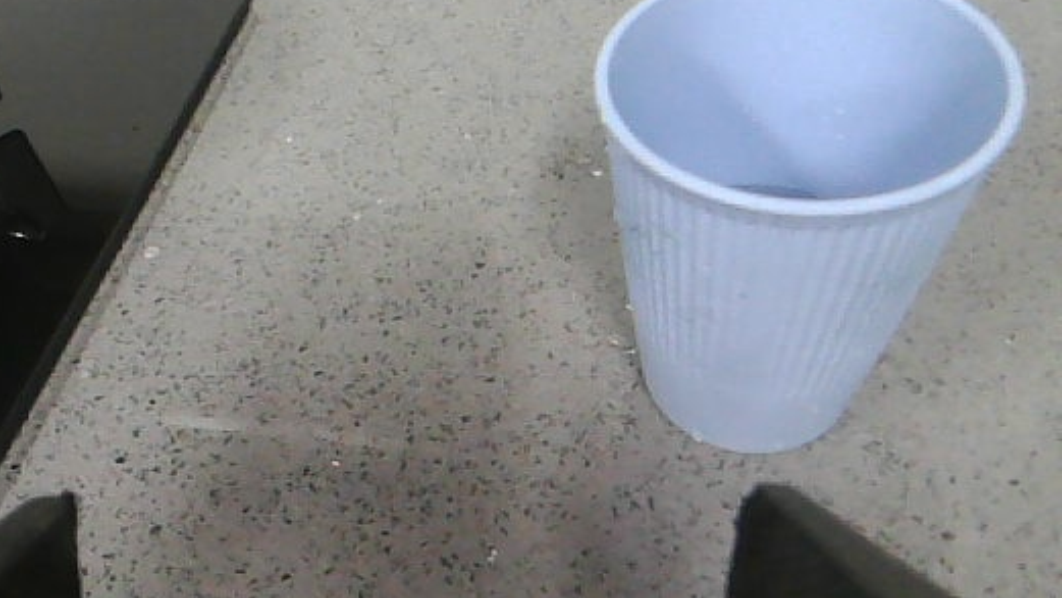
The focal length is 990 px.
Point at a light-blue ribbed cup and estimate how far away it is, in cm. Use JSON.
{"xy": [810, 117], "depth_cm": 25.2}
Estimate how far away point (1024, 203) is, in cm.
31.4
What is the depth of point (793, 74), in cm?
24.6
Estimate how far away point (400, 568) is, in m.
0.262
